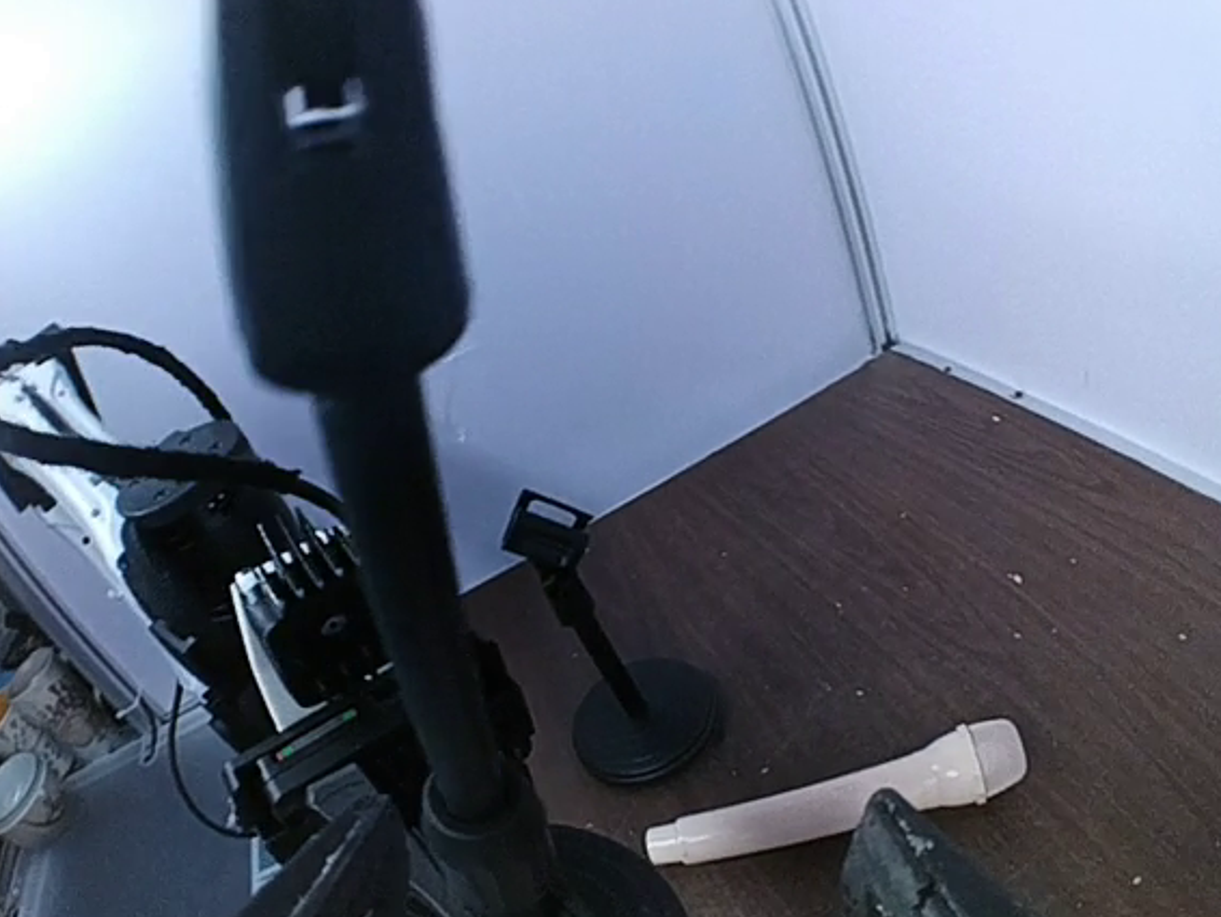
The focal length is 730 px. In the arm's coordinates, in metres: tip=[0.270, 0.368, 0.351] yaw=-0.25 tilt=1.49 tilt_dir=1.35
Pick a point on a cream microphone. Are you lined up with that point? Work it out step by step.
Cream microphone: pixel (973, 762)
Where the gripper would land, going straight down: (624, 835)
Error right in the picture ≈ 0.108 m
Error up in the picture ≈ 0.165 m
Picture right, in the arm's axes = (cos(yaw), sin(yaw)) = (cos(-0.25), sin(-0.25)) = (0.969, -0.247)
Picture up, in the arm's axes = (-sin(yaw), cos(yaw)) = (0.247, 0.969)
Move = error right * picture right + error up * picture up = 0.108 * (0.969, -0.247) + 0.165 * (0.247, 0.969) = (0.145, 0.133) m
Target = tip + move = (0.270, 0.368) + (0.145, 0.133) = (0.415, 0.501) m
Distance to move = sqrt(0.145^2 + 0.133^2) = 0.197 m
Lined up (within 0.02 m)? 0.197 >= 0.02, so no
